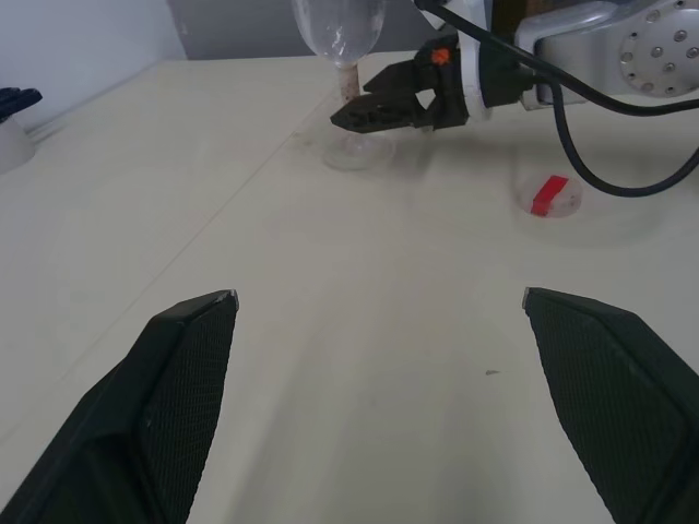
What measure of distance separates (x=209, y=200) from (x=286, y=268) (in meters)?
0.127

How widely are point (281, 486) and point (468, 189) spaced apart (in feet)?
0.795

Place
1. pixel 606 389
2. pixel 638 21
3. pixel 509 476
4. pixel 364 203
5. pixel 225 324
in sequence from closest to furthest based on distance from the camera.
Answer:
1. pixel 606 389
2. pixel 225 324
3. pixel 509 476
4. pixel 638 21
5. pixel 364 203

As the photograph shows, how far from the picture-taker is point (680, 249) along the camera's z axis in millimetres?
253

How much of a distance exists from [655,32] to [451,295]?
7.09 inches

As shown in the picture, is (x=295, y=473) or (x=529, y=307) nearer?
(x=529, y=307)

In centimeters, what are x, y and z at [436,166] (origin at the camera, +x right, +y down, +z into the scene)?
(7.2, -8.2, 36.1)

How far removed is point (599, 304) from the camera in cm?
8.4

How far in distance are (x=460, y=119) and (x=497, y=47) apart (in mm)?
61

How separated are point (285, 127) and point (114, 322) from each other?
279 millimetres

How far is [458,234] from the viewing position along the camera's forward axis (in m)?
0.291

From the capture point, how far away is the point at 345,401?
0.208 m

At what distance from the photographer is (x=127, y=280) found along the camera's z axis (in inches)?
11.92

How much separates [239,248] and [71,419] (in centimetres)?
26.0

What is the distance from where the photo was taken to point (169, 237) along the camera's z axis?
1.107 feet

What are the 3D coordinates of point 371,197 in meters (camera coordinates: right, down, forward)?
(0.017, -0.053, 0.342)

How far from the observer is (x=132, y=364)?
6.7 centimetres

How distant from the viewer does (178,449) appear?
0.226ft

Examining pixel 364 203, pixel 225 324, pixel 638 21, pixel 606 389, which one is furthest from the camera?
pixel 364 203

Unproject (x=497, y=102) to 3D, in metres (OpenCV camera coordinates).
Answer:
(0.099, -0.109, 0.288)

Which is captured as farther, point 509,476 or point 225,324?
point 509,476

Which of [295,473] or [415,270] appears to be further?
[415,270]

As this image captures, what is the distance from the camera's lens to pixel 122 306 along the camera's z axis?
282mm
